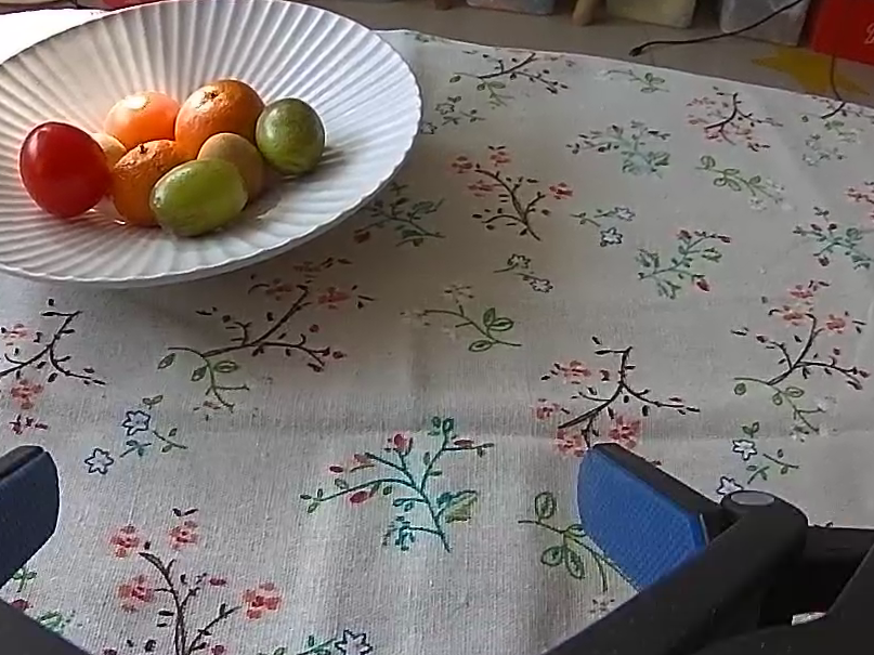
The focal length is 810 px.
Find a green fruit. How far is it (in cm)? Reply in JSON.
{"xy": [290, 131], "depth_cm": 30.6}
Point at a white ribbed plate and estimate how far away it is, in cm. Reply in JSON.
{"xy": [284, 48], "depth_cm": 37.7}
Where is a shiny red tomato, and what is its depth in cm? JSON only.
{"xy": [62, 166], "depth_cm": 29.6}
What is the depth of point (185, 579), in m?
0.21
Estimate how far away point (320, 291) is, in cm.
29.4
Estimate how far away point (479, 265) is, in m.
0.30
